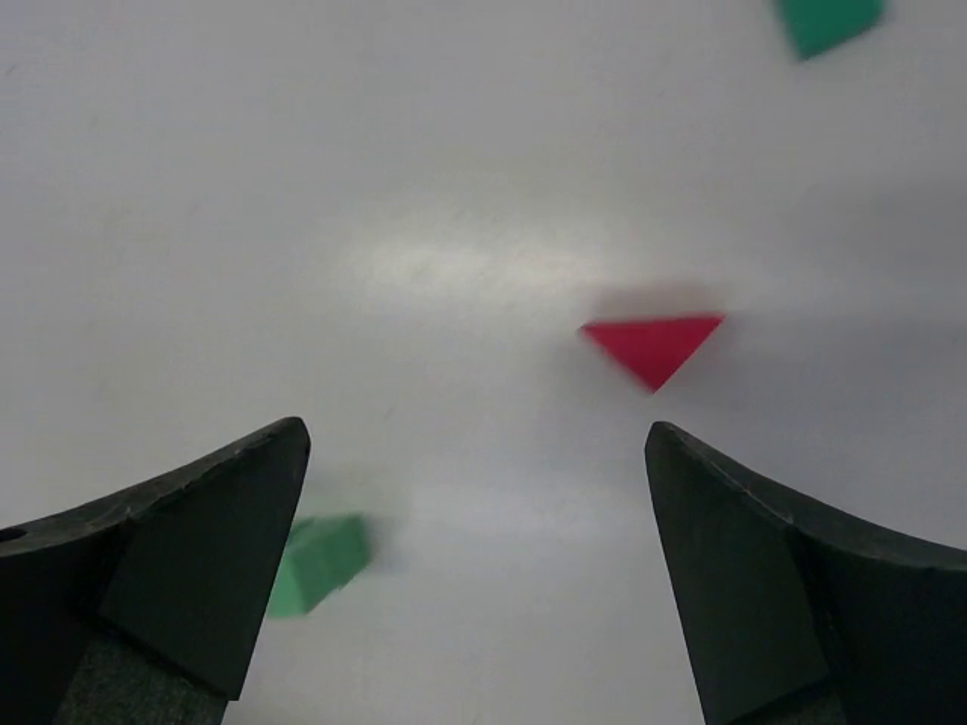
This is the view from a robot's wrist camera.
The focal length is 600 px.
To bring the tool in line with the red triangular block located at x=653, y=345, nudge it right.
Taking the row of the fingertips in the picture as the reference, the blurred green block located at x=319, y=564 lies below it.
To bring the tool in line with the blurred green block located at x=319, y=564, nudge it left.
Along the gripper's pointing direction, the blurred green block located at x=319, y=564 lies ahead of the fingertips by 3 centimetres.
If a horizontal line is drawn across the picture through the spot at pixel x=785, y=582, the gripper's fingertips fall above it.
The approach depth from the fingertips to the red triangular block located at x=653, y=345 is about 8 centimetres.
